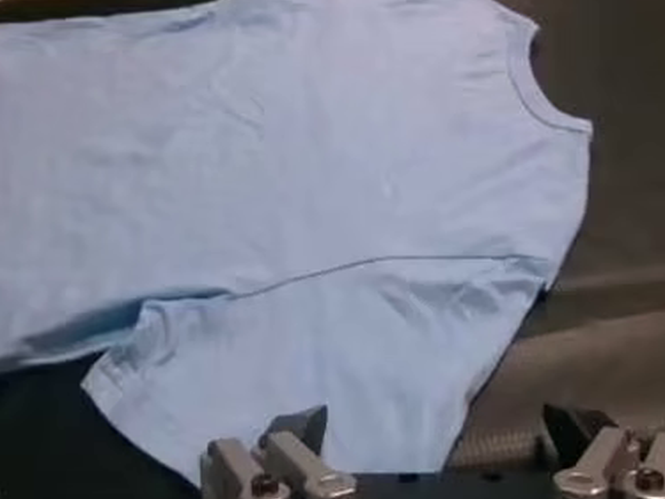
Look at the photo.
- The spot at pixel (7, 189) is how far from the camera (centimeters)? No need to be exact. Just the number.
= 41
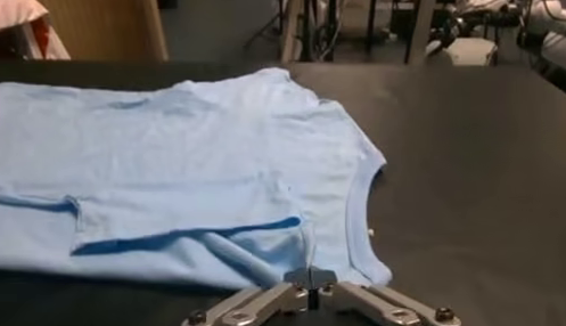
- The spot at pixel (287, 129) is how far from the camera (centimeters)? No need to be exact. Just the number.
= 42
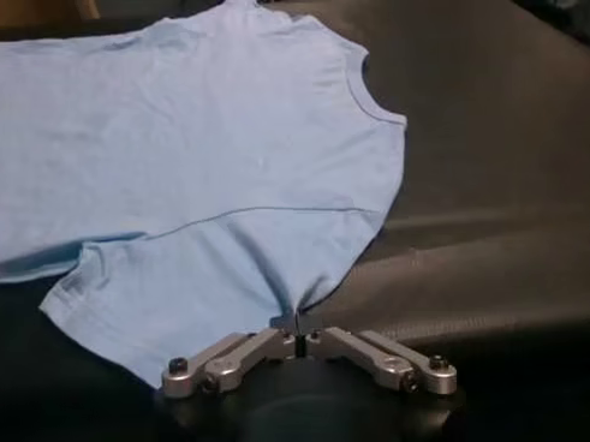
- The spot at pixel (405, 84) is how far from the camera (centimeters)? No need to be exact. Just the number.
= 43
